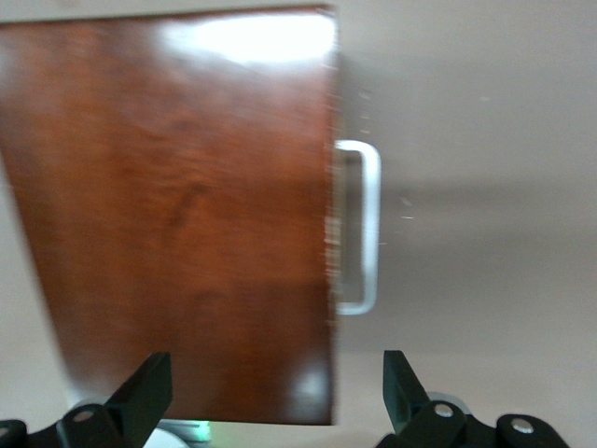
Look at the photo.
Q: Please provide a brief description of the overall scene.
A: A reddish-brown, glossy wooden object with a pale handle on its right side stands out against a light grey surface. Two black gripper fingers are visible along the lower edge of the photo, with a partly hidden white and green item between them.
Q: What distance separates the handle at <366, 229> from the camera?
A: ~48.5cm.
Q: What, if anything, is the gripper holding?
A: Nothing appears to be held
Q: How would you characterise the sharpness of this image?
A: Somewhat blurred
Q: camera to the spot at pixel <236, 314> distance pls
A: ~30.1cm.
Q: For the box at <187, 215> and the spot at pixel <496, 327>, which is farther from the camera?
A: The spot at pixel <496, 327>.
